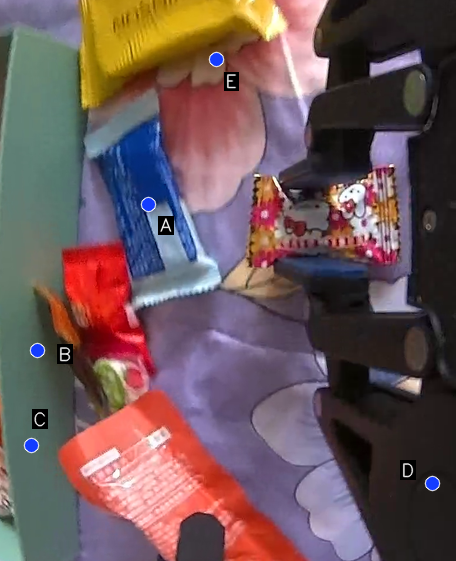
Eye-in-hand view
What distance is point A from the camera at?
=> 0.200 meters.
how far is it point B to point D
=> 0.224 meters.
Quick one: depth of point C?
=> 0.236 meters.
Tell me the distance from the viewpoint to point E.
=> 0.186 meters.
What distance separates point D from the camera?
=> 0.053 meters.
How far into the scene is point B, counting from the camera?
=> 0.230 meters.
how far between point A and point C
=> 0.166 meters.
